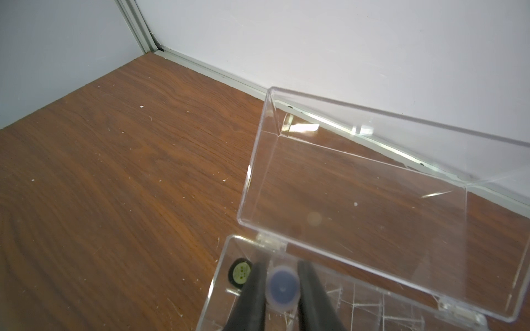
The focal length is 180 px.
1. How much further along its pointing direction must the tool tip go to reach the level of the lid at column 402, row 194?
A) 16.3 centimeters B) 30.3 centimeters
A
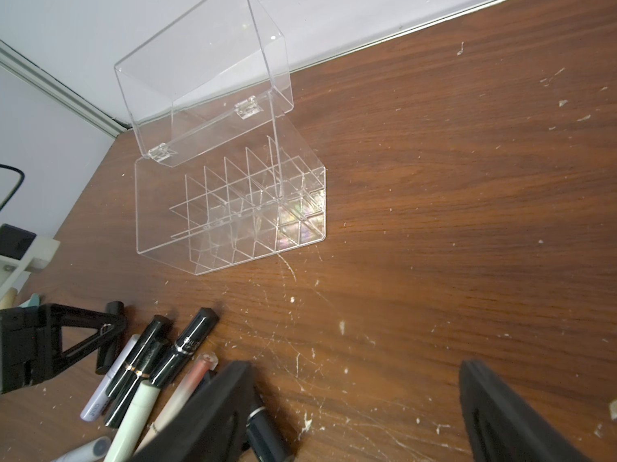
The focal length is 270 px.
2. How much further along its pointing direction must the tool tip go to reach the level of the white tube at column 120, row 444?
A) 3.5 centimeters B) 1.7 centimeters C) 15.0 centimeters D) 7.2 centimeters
D
